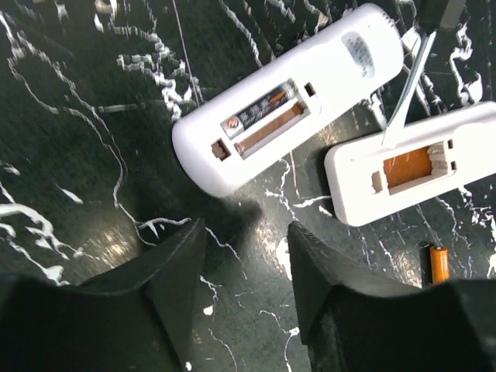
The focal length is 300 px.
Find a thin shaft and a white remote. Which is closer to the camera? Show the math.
Thin shaft: at (391, 139), depth ~ 17.2 cm
White remote: at (231, 139), depth ~ 14.7 cm
Compare the depths: 14.7 < 17.2
Answer: white remote
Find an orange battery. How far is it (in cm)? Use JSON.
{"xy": [439, 266], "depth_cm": 20.6}
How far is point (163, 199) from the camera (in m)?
0.16
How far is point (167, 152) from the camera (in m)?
0.16
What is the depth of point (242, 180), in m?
0.15
